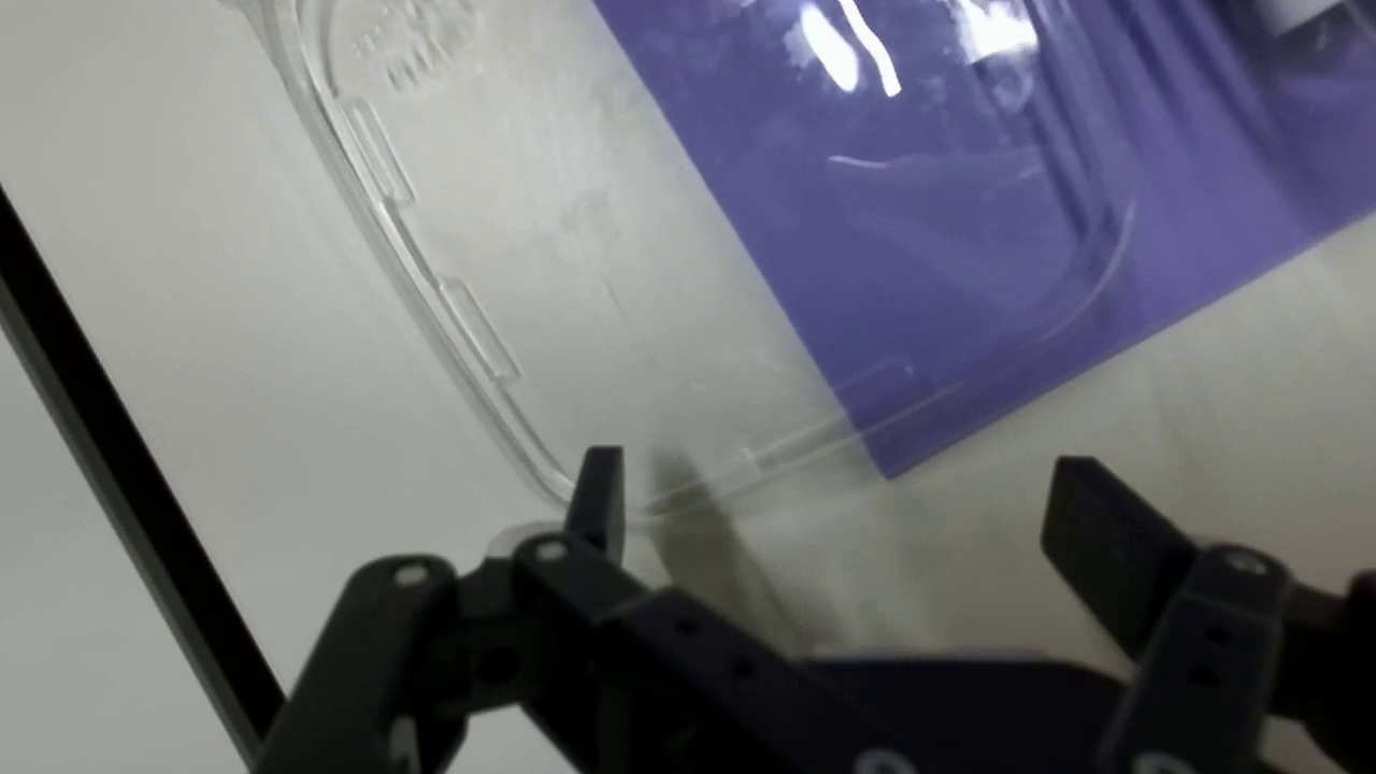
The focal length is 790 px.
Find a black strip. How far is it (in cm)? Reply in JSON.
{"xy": [55, 350], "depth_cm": 20.2}
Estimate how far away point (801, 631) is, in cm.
18.8
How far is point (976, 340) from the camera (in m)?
0.18
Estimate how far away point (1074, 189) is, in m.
0.17
